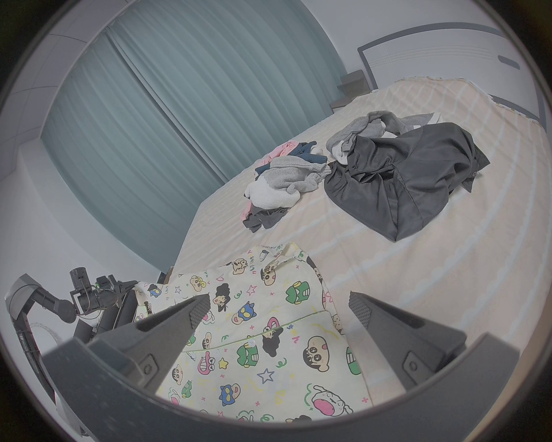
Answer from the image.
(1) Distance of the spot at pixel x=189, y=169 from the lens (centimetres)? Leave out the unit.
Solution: 128.3
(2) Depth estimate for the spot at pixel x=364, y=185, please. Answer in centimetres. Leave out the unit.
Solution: 31.6
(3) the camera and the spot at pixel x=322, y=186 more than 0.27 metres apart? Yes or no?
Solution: Yes.
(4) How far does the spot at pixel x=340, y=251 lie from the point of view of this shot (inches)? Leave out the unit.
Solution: 10.3
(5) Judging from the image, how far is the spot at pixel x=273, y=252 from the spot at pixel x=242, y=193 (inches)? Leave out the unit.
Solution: 21.4
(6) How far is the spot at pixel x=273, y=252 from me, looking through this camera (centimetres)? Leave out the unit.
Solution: 33.6
